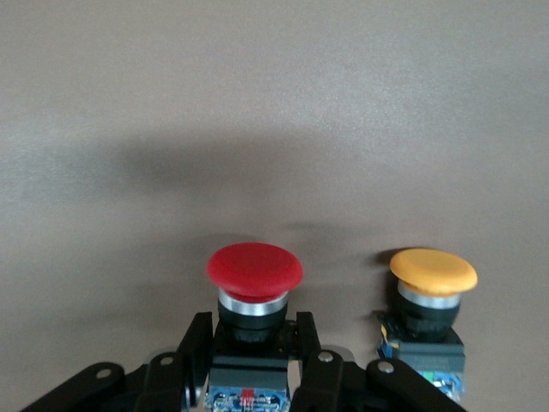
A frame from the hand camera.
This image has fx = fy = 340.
Q1. What's the z-distance of the orange-yellow cap located at 433,275 from the camera?
A1. 15.8 cm

Q2. Distance of the button located at 254,271 from camera < 20 cm?
A2. yes

Q3. Say how far pixel 340,236 is from the orange-yellow cap located at 433,275.
A3. 4.8 cm

Q4. Please determine whether pixel 517,380 is closer to the camera than pixel 130,51.
A4. no

Q5. What's the camera depth reading for pixel 218,67?
A5. 16.4 cm

Q6. Where along the depth axis is pixel 340,236, counting from the camera?
A6. 18.2 cm

